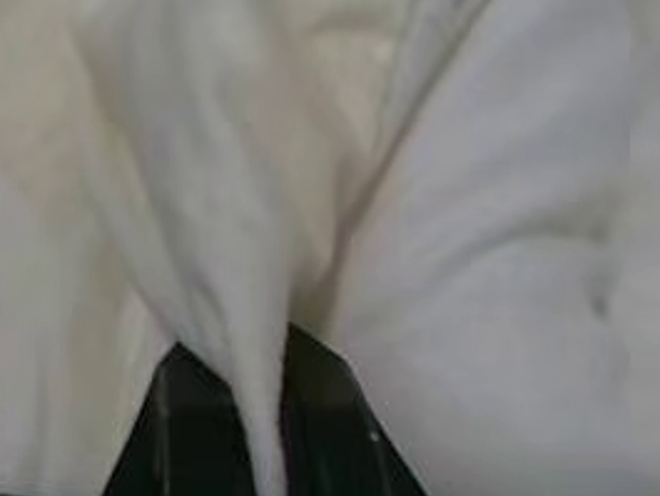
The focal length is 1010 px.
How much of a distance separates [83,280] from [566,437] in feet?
0.19

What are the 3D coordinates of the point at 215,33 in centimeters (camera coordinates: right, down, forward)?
(-1.3, -2.5, 11.7)

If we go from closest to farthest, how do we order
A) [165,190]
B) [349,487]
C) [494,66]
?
1. [349,487]
2. [165,190]
3. [494,66]

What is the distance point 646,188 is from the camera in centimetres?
12.9

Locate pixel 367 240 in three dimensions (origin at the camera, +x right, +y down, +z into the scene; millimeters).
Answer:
(4, -1, 109)

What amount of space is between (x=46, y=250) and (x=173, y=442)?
2.21 inches

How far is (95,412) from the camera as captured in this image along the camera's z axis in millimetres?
111

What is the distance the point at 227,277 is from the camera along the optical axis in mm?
91

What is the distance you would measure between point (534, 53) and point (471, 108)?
1.3cm

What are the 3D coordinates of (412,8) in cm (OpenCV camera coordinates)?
(1.0, -2.9, 12.6)

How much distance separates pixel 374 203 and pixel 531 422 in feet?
0.09

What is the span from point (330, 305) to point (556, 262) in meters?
0.03

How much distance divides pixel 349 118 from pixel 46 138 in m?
0.05

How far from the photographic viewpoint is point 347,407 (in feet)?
0.27

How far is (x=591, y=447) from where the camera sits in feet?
0.33

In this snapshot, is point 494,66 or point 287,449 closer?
point 287,449

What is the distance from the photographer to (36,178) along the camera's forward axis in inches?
5.27

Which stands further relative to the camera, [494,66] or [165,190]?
[494,66]

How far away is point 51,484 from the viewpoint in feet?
0.35

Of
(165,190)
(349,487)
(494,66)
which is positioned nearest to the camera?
(349,487)

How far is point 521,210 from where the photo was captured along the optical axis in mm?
115

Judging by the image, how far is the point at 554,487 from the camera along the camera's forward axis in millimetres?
96
